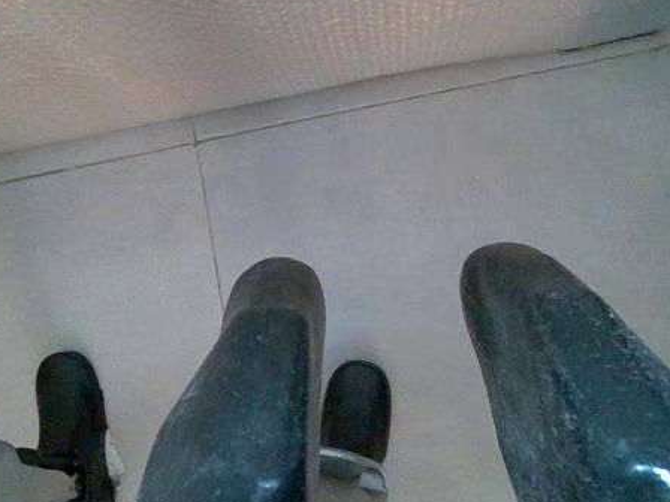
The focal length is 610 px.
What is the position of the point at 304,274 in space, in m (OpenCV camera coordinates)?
(-0.005, 0.004, 0.092)

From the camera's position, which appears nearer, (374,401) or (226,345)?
(226,345)

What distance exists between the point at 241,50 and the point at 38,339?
40.8cm

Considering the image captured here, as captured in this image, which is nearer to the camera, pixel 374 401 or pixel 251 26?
pixel 251 26

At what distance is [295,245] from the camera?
0.65 m

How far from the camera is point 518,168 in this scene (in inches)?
25.11

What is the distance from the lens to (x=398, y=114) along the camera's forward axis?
64.7cm

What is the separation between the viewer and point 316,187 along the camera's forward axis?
652mm

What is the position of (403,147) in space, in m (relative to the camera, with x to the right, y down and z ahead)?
(0.073, -0.113, 0.647)

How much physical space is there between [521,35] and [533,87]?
0.10 meters

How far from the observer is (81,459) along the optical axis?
1.991ft

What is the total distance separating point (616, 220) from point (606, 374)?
0.63m

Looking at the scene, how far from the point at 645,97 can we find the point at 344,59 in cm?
33.1

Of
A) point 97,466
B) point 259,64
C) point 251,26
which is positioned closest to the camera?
point 251,26

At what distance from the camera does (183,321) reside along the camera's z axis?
65.5 cm

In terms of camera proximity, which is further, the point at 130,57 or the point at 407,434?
the point at 407,434

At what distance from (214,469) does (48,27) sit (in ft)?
1.51

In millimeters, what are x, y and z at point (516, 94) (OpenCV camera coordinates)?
(194, -168, 640)

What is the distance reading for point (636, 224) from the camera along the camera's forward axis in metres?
0.63

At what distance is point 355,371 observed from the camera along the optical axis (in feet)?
2.06

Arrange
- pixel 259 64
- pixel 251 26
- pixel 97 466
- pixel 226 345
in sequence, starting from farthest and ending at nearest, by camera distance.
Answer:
pixel 97 466 > pixel 259 64 > pixel 251 26 > pixel 226 345

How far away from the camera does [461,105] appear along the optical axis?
0.64 metres
